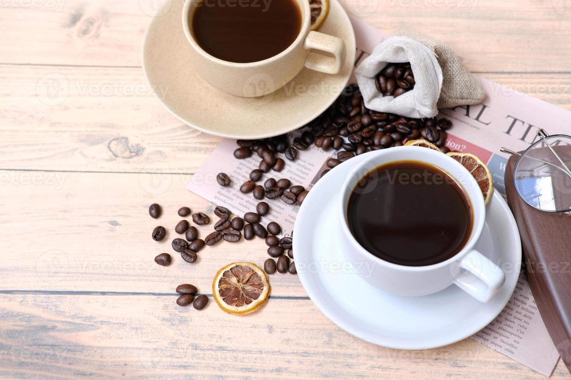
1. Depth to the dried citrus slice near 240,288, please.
It's about 0.488 m away.
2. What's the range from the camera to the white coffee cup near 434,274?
Its depth is about 0.393 m.
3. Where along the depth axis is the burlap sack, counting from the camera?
It's about 0.507 m away.
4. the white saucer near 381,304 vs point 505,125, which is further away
I'd go with point 505,125.
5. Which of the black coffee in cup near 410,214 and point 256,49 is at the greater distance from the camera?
Point 256,49, by depth.
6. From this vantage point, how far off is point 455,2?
About 0.589 m from the camera.
